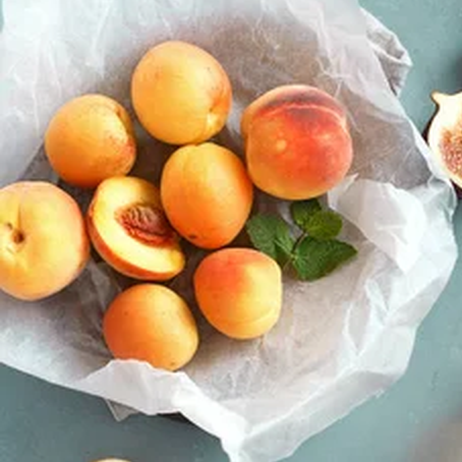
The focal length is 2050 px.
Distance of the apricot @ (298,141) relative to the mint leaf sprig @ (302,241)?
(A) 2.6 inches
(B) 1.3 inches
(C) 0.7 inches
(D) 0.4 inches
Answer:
A
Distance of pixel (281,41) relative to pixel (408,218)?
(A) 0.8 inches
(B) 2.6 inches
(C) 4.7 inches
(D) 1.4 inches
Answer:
C
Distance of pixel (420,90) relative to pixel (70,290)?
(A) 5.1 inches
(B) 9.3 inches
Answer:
B
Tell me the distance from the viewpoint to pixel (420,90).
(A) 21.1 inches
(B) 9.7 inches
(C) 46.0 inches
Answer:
C
